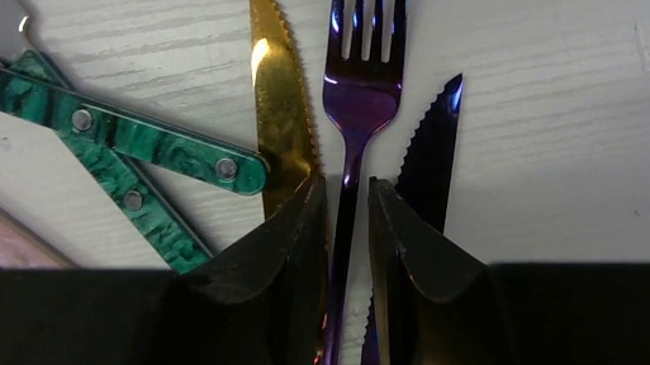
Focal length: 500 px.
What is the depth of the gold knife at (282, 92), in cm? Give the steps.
Physical span ≈ 1.6 cm
Edge pixels: (255, 95), (307, 90)
Span in pixels = √((307 - 255)² + (95 - 90)²) = 52 px
Distance = focal length · physical span / span in pixels = 500 · 1.6 / 52 = 15.4 cm
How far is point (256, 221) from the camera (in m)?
0.156
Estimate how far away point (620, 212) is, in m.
0.146
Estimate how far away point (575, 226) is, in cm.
14.7
